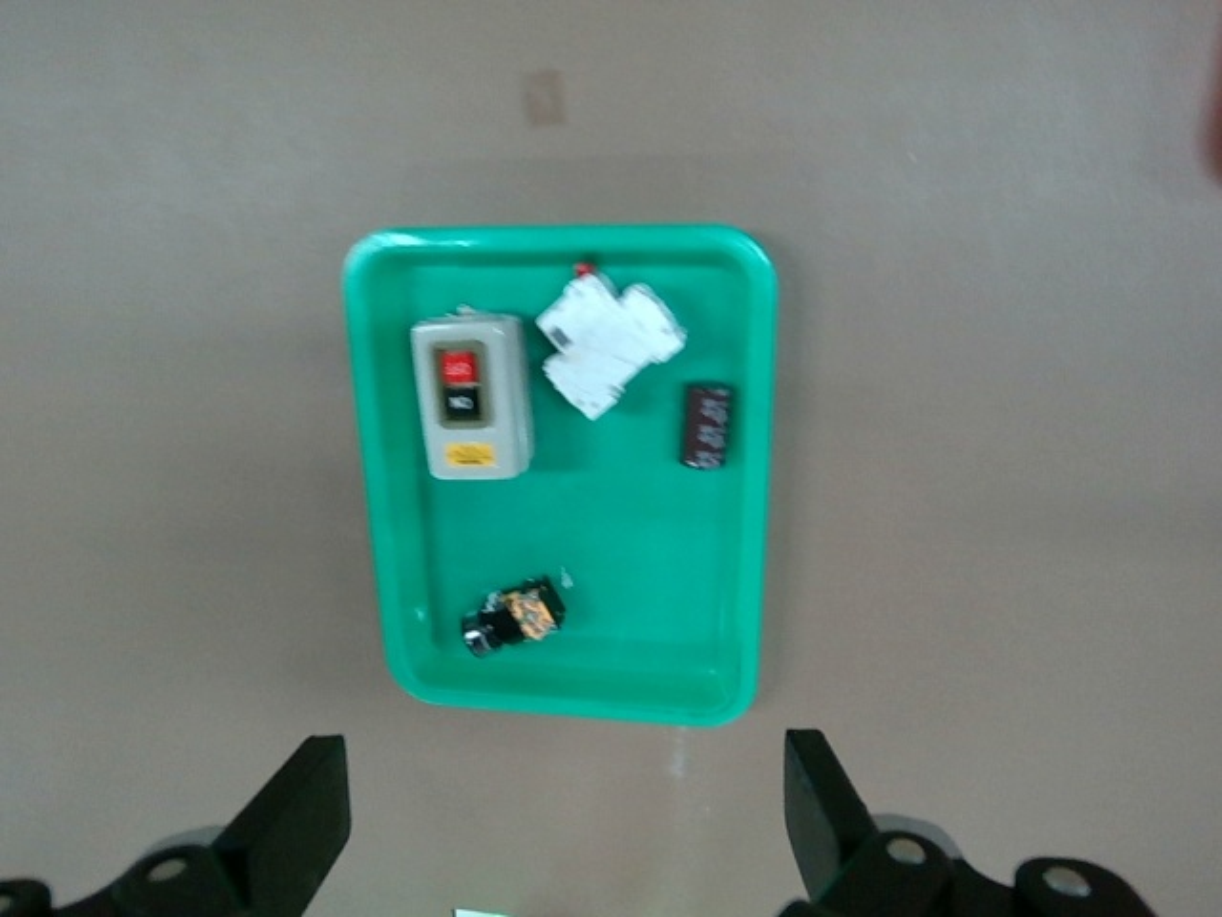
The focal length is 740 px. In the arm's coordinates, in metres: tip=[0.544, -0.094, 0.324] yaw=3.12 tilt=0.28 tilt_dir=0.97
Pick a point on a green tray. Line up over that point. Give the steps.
Green tray: at (655, 539)
Where the gripper would land: (679, 401)
Offset right in the picture: about -0.016 m
Offset up in the picture: about -0.096 m
Picture right, in the arm's axes = (cos(yaw), sin(yaw)) = (cos(3.12), sin(3.12)) = (-1.000, 0.022)
Picture up, in the arm's axes = (-sin(yaw), cos(yaw)) = (-0.022, -1.000)
Move = offset right * picture right + offset up * picture up = -0.016 * (-1.000, 0.022) + (-0.096) * (-0.022, -1.000) = (0.018, 0.096) m
New position = tip + move = (0.544, -0.094) + (0.018, 0.096) = (0.562, 0.002) m
Distance to move = sqrt(0.018^2 + 0.096^2) = 0.098 m
Lined up to begin with (within 0.02 m)? 0.098 >= 0.02, so no
